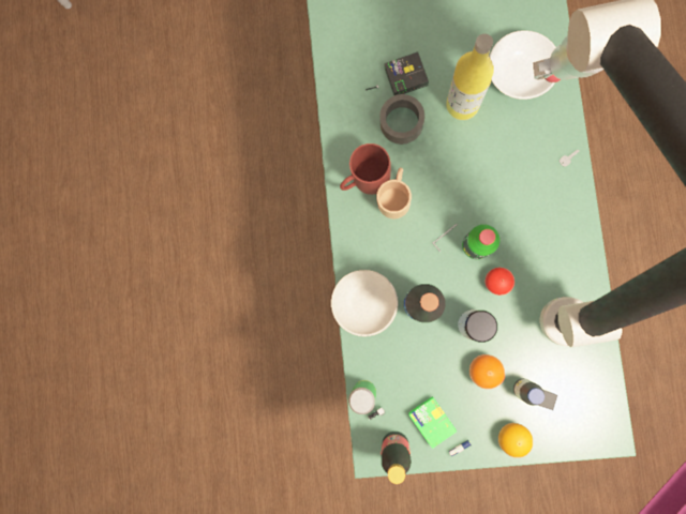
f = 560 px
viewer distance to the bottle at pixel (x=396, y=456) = 106 cm.
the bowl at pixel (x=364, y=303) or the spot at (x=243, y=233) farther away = The spot at (x=243, y=233).
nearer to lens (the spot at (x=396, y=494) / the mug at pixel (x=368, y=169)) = The mug at pixel (x=368, y=169).
